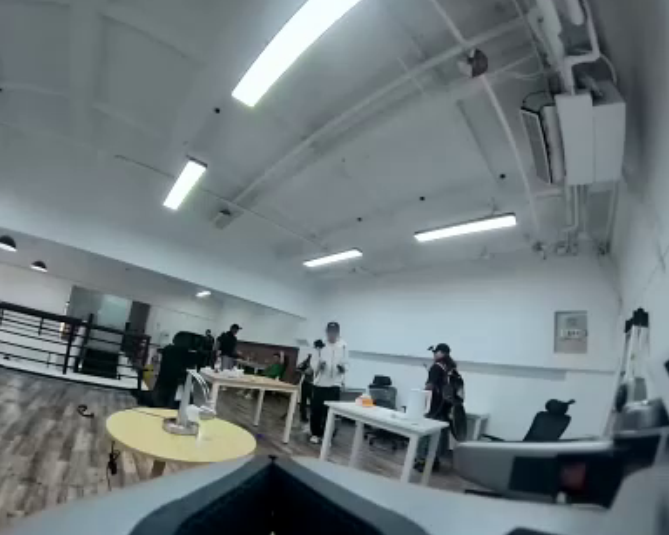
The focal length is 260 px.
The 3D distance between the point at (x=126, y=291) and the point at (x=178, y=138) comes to 11.6 ft.
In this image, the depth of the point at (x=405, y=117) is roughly 8.8 ft.
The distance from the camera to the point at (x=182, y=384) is 6.6 ft.
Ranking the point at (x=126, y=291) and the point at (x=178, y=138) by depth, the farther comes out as the point at (x=126, y=291).
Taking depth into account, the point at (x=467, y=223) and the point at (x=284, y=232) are 10.4 ft apart.
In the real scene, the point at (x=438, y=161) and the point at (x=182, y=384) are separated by 12.0 ft, point to point.
